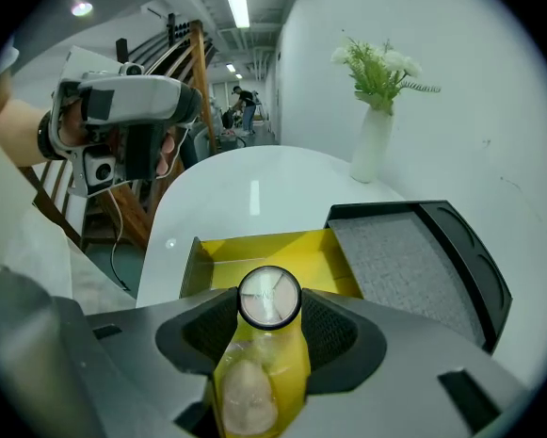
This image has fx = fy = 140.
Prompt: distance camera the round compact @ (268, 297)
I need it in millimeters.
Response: Depth: 107 millimeters.

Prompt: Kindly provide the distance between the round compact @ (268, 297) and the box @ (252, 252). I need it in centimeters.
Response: Somewhere around 6.6 centimeters.

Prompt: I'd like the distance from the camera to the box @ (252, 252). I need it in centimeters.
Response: About 16.5 centimeters from the camera.

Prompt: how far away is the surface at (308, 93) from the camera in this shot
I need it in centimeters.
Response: Roughly 87.1 centimeters from the viewpoint.

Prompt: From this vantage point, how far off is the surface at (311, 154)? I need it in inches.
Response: Close to 17.6 inches.

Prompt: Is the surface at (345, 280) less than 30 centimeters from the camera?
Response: Yep.

